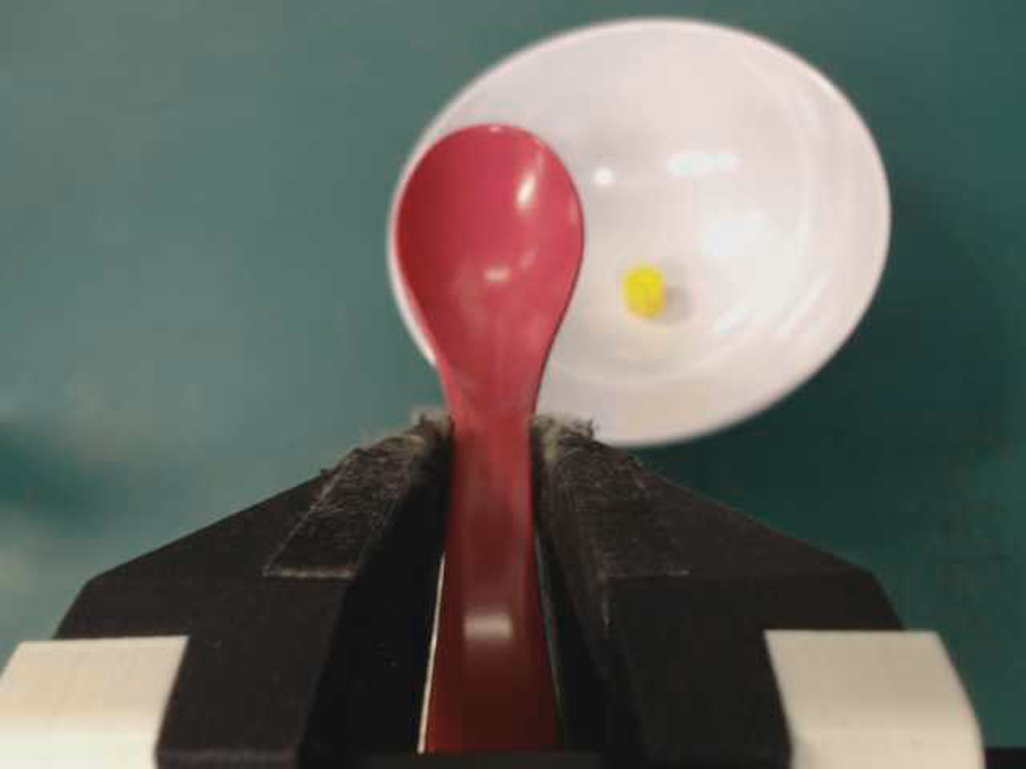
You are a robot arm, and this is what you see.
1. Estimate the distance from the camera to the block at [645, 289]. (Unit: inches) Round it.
14 inches
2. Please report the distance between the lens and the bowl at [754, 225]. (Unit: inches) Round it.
14 inches
